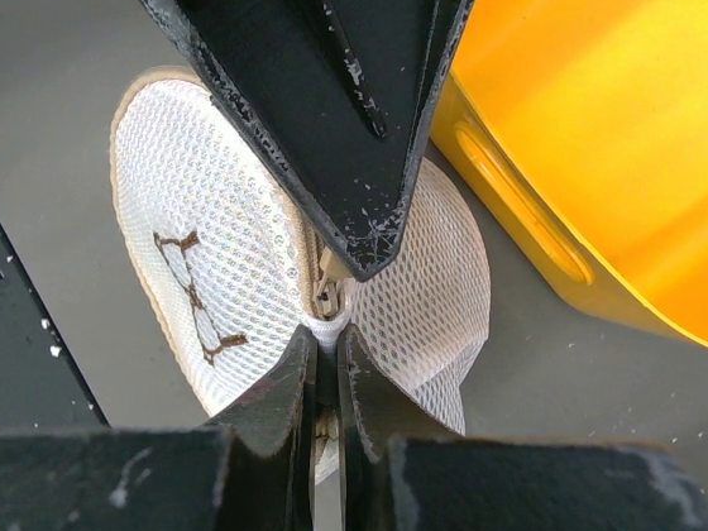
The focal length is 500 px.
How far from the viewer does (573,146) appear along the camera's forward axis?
11.43 inches

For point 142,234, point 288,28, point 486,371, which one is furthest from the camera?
point 486,371

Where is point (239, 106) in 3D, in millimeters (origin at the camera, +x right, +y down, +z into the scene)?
(-20, -28, 86)

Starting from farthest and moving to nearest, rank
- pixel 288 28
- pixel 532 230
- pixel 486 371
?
pixel 486 371
pixel 532 230
pixel 288 28

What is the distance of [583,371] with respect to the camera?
0.284 metres

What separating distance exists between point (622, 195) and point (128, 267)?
29.1 centimetres

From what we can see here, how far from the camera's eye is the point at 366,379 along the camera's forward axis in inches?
3.89

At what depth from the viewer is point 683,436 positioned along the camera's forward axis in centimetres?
28.1

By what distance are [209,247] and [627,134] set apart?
0.833 feet

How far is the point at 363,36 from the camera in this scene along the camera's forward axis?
0.093 meters

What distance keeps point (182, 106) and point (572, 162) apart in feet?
0.736

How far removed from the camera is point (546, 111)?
29.2 centimetres

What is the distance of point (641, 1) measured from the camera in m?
0.297

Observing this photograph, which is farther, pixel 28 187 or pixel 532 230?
pixel 28 187

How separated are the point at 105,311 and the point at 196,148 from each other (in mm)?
170

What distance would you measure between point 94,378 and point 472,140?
24.4 centimetres

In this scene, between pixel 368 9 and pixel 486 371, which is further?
pixel 486 371

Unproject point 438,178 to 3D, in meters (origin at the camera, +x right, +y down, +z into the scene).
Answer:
(0.043, -0.044, 0.254)

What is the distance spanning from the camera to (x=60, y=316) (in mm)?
284

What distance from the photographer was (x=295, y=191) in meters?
0.104

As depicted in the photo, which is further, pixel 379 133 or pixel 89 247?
pixel 89 247

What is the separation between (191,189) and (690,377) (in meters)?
0.288

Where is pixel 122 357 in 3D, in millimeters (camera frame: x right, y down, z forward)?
(-135, 53, 283)
